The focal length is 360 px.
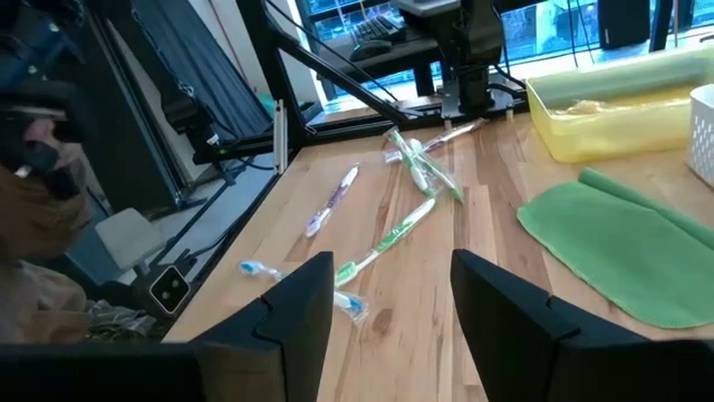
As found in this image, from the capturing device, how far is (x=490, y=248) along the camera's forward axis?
0.383 m

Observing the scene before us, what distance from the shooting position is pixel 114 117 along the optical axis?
2312 mm

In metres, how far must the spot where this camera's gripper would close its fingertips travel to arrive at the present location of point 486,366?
0.037

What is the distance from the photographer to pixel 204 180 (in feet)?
9.532

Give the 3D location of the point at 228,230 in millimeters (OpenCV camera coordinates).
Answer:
(-207, 46, 550)

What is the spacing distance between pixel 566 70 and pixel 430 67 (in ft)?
1.878

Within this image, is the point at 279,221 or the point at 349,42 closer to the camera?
the point at 279,221

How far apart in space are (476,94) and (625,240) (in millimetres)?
376

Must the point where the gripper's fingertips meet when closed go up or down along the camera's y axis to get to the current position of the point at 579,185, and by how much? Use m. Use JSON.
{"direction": "up", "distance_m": 0.035}

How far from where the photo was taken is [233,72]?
320.4cm

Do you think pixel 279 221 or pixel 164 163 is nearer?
pixel 279 221

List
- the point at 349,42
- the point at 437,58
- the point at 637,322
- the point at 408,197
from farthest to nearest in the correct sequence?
1. the point at 349,42
2. the point at 437,58
3. the point at 408,197
4. the point at 637,322

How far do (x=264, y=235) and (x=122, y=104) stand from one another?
2.339m

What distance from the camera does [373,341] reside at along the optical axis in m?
0.325

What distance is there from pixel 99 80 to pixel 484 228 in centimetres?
264.4

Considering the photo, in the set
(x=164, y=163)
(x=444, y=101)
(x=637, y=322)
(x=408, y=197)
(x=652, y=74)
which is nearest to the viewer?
(x=637, y=322)

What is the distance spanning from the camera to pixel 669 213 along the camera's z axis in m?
0.334

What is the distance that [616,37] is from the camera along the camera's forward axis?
2837mm

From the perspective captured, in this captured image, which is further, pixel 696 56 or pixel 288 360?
pixel 696 56

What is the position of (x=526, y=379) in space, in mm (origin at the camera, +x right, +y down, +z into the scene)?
(30, 33, 67)

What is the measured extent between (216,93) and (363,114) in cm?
245.9

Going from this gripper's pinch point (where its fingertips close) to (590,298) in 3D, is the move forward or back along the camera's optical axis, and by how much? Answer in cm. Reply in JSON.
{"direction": "forward", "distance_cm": 19.4}

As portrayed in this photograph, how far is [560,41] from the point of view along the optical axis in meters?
3.173

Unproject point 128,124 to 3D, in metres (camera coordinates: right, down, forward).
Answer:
(-1.532, -0.493, 2.334)

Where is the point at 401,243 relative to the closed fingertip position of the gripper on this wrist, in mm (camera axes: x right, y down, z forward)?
(33, 33, 318)

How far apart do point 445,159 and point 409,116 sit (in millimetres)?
157

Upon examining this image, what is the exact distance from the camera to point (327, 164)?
659 mm
